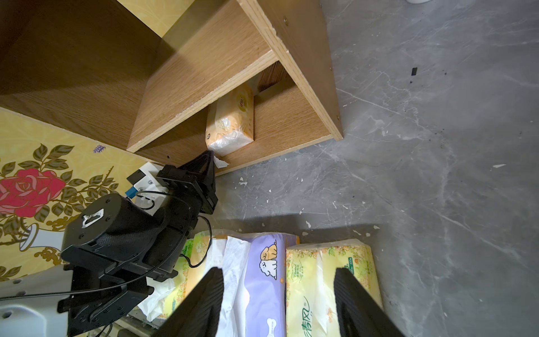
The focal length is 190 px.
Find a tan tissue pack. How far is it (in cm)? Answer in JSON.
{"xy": [231, 114], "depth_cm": 34.0}
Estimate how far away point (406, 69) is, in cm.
26.7
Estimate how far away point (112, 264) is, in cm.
21.8
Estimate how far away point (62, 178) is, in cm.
55.7
